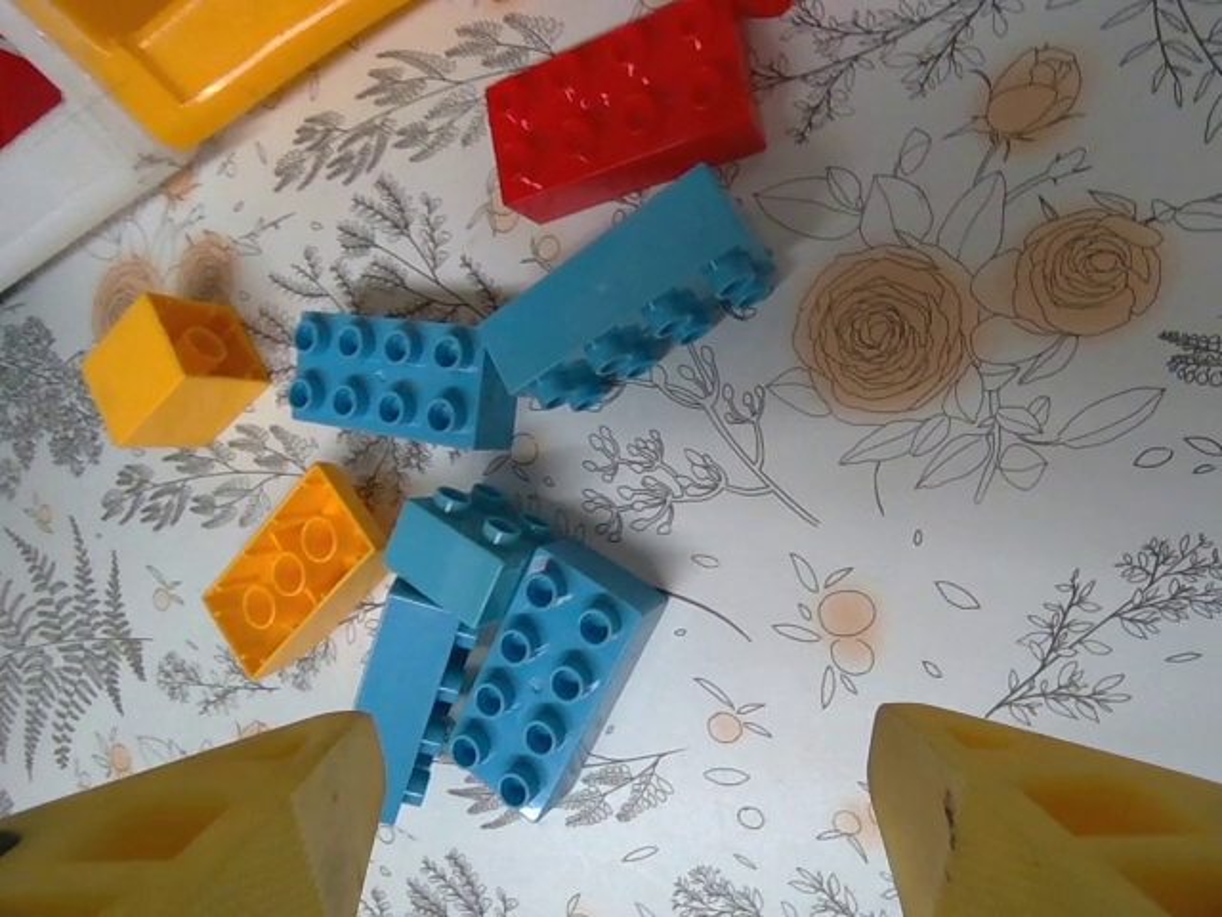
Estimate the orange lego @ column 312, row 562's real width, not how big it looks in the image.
3.5 cm.
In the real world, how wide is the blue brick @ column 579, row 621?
3.2 cm.
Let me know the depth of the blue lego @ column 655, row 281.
15.7 cm.
